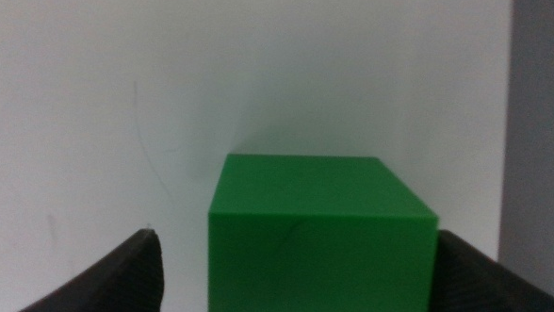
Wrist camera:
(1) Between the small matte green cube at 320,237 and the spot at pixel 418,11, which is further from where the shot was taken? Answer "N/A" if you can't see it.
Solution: I think the spot at pixel 418,11.
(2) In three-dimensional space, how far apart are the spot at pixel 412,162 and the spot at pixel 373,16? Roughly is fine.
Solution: I get 5cm.
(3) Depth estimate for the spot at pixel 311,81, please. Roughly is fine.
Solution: About 13cm.
